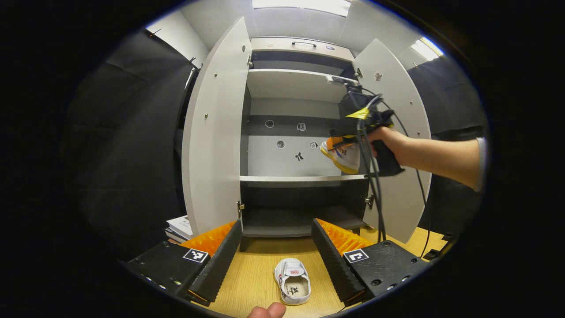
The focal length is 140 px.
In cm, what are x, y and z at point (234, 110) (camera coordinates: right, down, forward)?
(-12.4, -15.3, 33.5)

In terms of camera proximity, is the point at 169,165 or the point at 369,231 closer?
the point at 369,231

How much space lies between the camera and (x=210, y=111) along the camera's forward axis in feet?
0.651

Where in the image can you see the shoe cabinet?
(304, 46)

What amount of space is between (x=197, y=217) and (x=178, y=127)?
87.4 cm

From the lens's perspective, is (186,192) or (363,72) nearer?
(186,192)

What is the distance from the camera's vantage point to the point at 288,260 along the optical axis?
352 millimetres

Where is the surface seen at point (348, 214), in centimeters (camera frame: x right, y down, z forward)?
(28.0, 25.1, 50.6)

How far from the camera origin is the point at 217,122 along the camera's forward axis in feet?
0.770

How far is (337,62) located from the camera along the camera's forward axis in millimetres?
464

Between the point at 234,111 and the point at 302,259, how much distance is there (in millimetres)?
557

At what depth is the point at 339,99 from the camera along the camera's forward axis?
62.1 centimetres

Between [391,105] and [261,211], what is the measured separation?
654 mm

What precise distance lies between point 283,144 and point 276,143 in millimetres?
31

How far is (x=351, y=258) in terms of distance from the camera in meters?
0.061

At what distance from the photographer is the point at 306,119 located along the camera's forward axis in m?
0.676

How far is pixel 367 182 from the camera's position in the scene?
0.426 metres

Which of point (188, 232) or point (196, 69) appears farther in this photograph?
point (196, 69)
